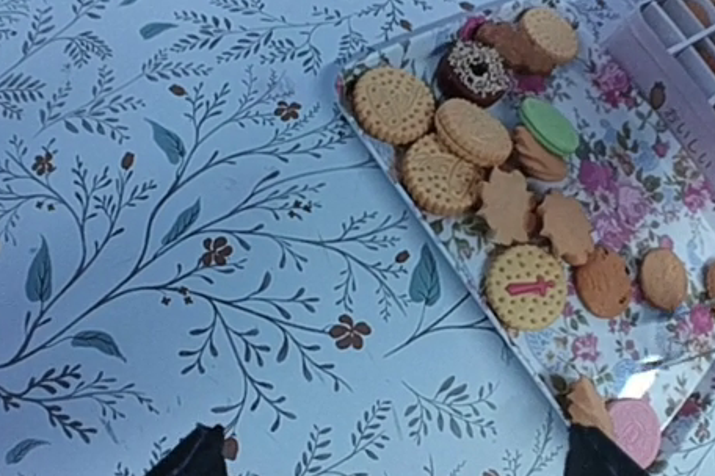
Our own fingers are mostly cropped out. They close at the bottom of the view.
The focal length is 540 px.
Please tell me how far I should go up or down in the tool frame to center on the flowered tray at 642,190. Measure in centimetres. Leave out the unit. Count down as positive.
6.2
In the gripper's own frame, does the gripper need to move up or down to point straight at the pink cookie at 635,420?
down
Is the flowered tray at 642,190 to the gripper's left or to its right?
right
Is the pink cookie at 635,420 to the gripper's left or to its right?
right
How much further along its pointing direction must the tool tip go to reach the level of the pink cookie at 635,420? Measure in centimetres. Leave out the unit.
11.8
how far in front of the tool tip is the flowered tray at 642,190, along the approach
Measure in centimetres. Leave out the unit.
24.6
